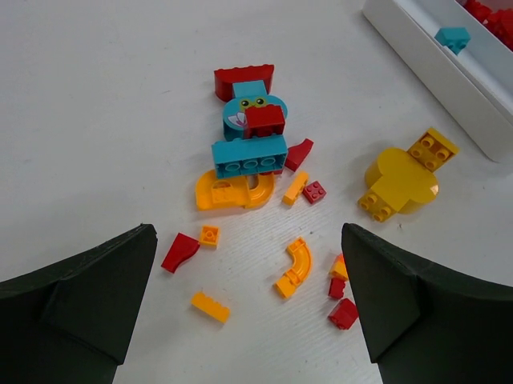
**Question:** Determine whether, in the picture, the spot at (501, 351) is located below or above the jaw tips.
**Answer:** below

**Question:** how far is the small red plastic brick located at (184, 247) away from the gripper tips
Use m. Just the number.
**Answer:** 0.130

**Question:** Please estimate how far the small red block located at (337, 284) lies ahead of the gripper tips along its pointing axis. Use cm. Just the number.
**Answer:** 2.8

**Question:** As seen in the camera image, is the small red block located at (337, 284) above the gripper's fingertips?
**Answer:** no

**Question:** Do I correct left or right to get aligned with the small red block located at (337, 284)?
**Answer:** right

